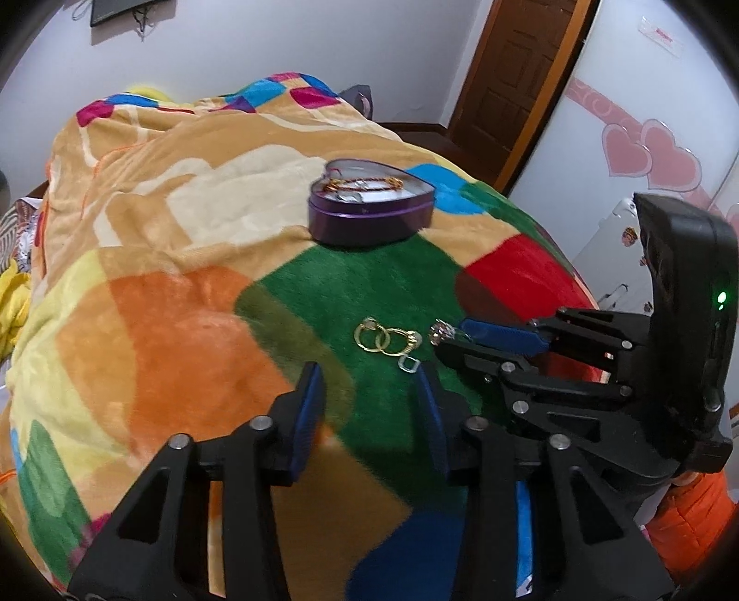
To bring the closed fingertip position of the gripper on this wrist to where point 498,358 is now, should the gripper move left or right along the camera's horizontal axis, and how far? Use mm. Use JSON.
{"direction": "right", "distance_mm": 66}

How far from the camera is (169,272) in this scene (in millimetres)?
157

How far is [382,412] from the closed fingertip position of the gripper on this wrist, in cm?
2.3

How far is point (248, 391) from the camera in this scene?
11.3cm

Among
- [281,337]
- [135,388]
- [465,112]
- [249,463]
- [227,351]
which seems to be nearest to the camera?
[249,463]

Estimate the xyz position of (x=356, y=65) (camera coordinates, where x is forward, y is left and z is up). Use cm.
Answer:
(124.3, 7.9, 135.0)

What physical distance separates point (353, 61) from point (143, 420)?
1.803m

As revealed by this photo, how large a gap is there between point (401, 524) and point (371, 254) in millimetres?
172

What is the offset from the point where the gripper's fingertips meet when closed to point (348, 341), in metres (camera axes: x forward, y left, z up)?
(0.028, 0.012, 0.010)

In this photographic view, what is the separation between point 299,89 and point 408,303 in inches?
28.10

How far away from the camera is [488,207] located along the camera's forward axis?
0.930 ft

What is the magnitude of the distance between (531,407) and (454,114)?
235.0 cm

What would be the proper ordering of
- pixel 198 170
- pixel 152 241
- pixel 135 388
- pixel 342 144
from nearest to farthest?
pixel 135 388, pixel 152 241, pixel 198 170, pixel 342 144

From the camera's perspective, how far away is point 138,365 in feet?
0.309

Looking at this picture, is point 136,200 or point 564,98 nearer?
point 136,200

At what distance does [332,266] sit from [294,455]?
13.9cm

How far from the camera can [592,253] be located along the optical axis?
652 mm

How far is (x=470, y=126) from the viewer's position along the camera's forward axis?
176.3 cm

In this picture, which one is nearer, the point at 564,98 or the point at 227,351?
the point at 227,351

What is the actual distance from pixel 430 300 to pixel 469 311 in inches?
1.14

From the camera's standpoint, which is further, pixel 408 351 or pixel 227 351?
pixel 408 351

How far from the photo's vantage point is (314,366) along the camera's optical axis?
115 mm

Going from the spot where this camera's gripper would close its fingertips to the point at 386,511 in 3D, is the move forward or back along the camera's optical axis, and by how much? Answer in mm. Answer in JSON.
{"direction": "back", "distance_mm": 34}

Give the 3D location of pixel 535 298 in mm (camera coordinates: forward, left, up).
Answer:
(203, -135, 0)

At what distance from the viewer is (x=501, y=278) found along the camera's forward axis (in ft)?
0.682

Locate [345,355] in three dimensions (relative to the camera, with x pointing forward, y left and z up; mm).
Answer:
(152, 13, -31)

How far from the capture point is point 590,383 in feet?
0.307
